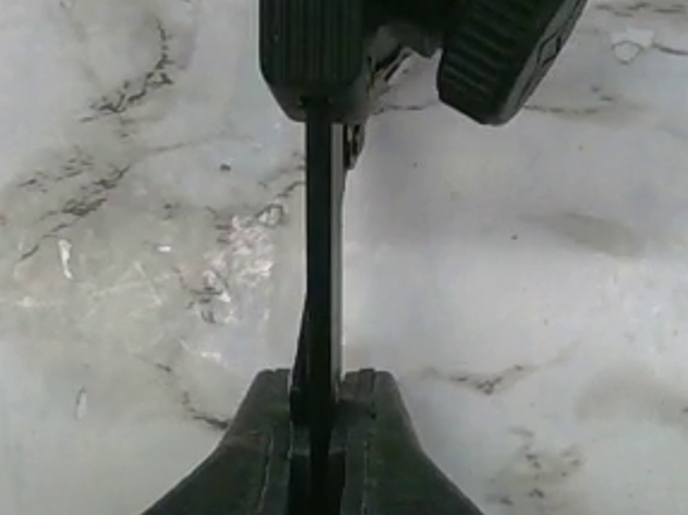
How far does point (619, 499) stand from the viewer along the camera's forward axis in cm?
14.7

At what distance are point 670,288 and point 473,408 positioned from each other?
1.47 inches

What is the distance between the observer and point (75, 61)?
0.166m

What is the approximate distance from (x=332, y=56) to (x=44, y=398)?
0.083m

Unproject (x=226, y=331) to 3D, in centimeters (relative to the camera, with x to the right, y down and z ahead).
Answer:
(-1.9, 1.2, 15.7)

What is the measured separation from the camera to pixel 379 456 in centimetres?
10.5

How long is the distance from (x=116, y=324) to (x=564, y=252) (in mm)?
75

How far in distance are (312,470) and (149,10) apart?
0.318 ft

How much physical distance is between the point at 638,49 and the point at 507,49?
5.0 centimetres

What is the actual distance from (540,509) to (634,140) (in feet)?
0.204

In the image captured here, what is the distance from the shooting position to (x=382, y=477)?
0.098m

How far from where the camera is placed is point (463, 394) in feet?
0.498

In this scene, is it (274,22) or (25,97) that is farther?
(25,97)

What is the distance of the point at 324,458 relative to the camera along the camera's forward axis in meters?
0.106

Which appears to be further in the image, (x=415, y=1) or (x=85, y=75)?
(x=85, y=75)

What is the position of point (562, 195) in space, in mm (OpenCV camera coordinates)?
(36, -10, 155)

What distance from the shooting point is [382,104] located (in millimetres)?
160

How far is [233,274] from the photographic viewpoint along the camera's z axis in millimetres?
158

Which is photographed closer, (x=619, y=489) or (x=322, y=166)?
(x=322, y=166)

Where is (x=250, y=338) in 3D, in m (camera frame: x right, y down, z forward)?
(-0.015, 0.014, 0.156)

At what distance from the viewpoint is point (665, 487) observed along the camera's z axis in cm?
14.7
